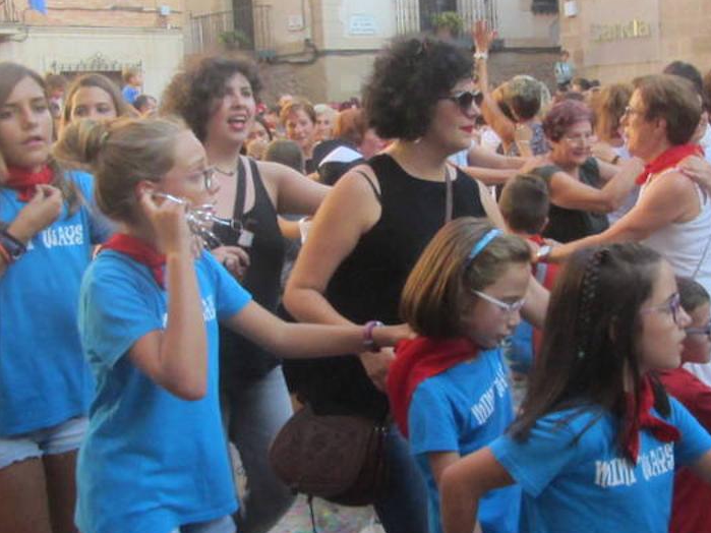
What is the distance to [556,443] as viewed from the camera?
7.35 feet

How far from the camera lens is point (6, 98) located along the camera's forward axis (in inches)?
129

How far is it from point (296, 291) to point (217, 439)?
1.82 ft

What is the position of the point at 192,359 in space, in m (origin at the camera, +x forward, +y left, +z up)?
(2.54, 0.35, -0.20)

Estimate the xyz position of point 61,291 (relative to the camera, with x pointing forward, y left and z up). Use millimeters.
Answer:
(3315, 828, -69)

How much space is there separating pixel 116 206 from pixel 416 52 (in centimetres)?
108

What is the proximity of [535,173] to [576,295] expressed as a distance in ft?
8.93

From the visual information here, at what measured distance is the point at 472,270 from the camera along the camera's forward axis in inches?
104

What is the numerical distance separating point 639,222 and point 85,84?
216 cm

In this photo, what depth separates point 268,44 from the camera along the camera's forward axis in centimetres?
2534

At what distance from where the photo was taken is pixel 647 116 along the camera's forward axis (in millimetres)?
4196

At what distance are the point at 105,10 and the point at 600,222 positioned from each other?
16312mm

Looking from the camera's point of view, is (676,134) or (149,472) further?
(676,134)

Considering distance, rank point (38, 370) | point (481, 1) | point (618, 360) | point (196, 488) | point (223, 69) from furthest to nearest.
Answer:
point (481, 1)
point (223, 69)
point (38, 370)
point (196, 488)
point (618, 360)

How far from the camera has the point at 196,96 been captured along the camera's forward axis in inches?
153

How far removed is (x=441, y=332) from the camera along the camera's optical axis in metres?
2.68

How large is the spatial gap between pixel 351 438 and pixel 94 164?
0.99 m

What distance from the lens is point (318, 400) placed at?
336cm

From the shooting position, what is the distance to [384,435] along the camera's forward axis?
3158mm

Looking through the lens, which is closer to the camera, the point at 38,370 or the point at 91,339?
the point at 91,339

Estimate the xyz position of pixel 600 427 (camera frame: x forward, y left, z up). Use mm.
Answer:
(2282, -489, -321)

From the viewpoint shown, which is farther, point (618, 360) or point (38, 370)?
point (38, 370)

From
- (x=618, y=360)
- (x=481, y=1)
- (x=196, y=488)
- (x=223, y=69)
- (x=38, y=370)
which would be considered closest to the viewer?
(x=618, y=360)
